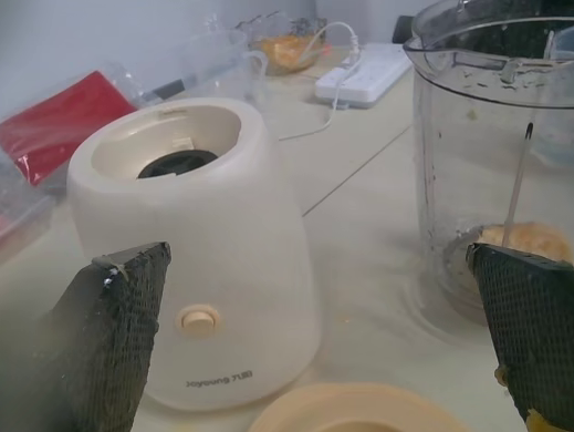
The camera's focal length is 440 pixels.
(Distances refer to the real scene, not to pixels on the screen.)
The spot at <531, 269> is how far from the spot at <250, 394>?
204 millimetres
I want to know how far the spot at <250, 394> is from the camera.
247 millimetres
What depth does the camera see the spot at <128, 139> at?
240 millimetres
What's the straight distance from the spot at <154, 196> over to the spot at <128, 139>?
63 millimetres
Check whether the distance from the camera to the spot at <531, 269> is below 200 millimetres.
Yes
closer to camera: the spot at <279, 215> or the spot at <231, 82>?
The spot at <279, 215>
